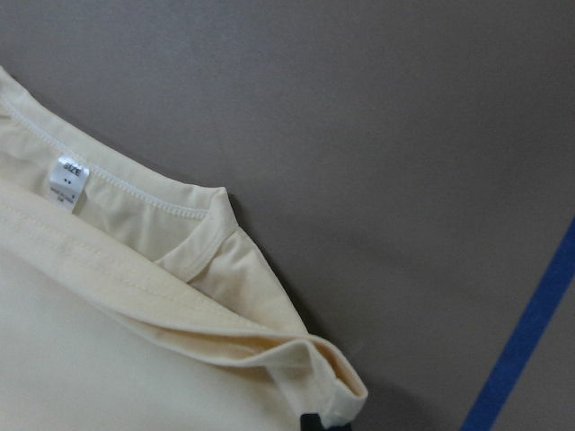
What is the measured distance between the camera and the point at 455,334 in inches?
7.26

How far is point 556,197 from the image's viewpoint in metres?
0.18

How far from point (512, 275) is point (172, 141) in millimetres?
176

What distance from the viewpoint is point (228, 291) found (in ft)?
0.67

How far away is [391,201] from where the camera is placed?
193 millimetres

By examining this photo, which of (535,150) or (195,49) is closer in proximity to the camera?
(535,150)

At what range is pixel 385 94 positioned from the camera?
0.641 ft

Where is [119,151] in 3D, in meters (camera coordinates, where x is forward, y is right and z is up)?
(0.226, -0.092, 0.034)

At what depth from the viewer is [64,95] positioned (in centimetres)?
23.5

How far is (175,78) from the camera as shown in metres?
0.22

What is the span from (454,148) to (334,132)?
5.5 cm

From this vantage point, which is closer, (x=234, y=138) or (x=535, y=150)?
(x=535, y=150)

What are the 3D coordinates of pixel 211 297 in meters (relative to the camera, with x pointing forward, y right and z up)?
(0.207, -0.038, -0.042)

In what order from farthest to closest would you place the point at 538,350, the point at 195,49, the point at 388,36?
the point at 195,49 → the point at 388,36 → the point at 538,350

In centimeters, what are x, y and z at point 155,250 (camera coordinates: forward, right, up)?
(21.9, -7.0, -1.9)

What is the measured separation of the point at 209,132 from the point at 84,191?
3.11 inches

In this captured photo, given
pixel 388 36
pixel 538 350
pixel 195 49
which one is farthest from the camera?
pixel 195 49

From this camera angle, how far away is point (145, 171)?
22.0cm

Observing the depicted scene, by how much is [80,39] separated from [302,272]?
0.18 m

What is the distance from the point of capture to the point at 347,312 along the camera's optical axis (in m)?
0.20

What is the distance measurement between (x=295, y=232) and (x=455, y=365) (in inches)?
3.69

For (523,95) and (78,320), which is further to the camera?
(78,320)

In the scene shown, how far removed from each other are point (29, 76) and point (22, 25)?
0.103ft
